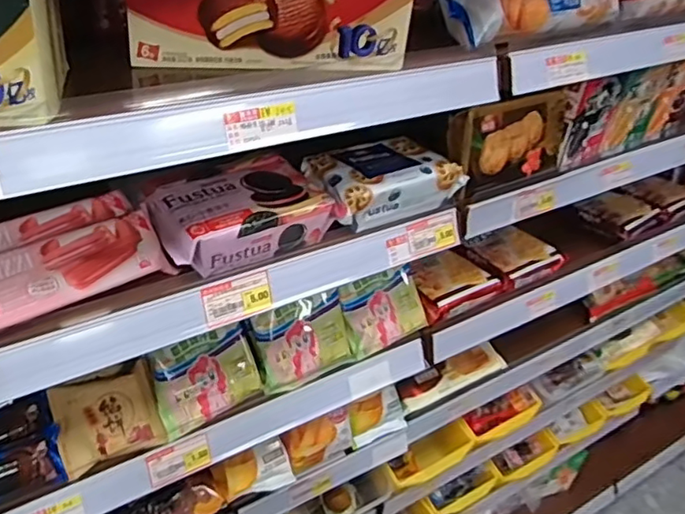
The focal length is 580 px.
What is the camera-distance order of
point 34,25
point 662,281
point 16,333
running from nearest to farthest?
point 34,25
point 16,333
point 662,281

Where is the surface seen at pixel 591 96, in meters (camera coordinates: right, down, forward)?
(0.300, -0.200, 0.765)

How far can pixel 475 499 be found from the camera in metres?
1.261

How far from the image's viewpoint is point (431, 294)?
2.689ft

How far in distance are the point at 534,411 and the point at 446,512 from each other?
0.274m

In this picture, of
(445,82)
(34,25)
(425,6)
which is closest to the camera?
(34,25)

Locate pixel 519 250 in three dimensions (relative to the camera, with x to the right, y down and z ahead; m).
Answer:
(0.262, -0.013, 0.946)

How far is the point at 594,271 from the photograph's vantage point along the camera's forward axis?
1.003 meters

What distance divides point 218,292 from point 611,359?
103.9cm

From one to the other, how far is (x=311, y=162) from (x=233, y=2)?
0.687 feet

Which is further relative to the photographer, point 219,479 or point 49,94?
point 219,479

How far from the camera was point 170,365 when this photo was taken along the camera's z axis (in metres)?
0.621

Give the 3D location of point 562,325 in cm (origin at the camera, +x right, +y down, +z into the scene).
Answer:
(38.2, 11.9, 113.2)

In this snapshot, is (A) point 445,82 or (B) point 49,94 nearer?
(B) point 49,94

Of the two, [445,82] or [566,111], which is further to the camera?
[566,111]

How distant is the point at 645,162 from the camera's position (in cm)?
87.0

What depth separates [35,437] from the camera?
53.6 cm

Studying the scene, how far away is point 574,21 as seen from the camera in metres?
0.657

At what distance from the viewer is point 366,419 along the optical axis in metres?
0.849

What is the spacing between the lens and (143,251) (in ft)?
1.645

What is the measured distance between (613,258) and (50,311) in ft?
2.875

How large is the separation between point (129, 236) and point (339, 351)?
32.9 centimetres

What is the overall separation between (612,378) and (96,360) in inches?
46.66
